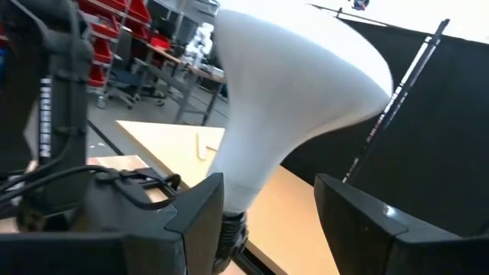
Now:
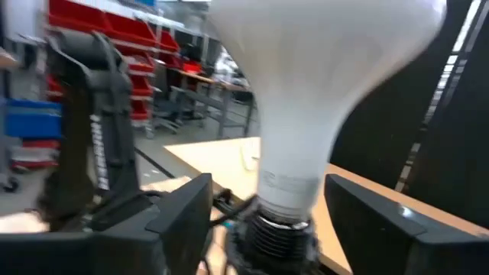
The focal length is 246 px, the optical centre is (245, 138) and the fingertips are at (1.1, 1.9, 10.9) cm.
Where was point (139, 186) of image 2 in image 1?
[86, 160]
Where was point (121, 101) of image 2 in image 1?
[79, 69]
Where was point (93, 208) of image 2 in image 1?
[27, 174]
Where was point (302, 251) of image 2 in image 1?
[235, 239]
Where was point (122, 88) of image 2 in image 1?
[83, 57]
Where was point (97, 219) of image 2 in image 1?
[31, 187]
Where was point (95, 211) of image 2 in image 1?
[30, 178]
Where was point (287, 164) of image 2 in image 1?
[240, 170]
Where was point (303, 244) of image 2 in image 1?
[236, 233]
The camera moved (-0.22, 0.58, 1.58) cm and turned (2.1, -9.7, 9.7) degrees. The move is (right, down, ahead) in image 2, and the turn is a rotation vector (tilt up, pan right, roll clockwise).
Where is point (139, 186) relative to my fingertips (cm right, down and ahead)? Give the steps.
In image 1: (86, 160)
Lens distortion: small
With the camera's turn undone = (86, 160) rotated by (-2.1, 9.7, -9.7) degrees = (145, 188)
Parallax in x = 145 - 139 = 6 px, too small to triangulate
Estimated depth ≈ 30.4 cm
Right of the camera ≈ -13.3 cm
Down from the camera ≈ 6.0 cm
Offset = (right, down, depth) - fingertips = (-13.3, 6.0, 30.4) - (1.1, 1.9, 10.9) = (-14.4, 4.1, 19.5) cm
Between the fingers? no
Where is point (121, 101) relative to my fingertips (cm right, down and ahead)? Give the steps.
In image 1: (79, 69)
Lens distortion: small
With the camera's turn undone = (79, 69) rotated by (-2.1, 9.7, -9.7) degrees = (127, 107)
Parallax in x = 127 - 121 = 6 px, too small to triangulate
Estimated depth ≈ 29.9 cm
Right of the camera ≈ -15.3 cm
Down from the camera ≈ -4.6 cm
Offset = (right, down, depth) - fingertips = (-15.3, -4.6, 29.9) - (1.1, 1.9, 10.9) = (-16.4, -6.5, 19.0) cm
Between the fingers? no
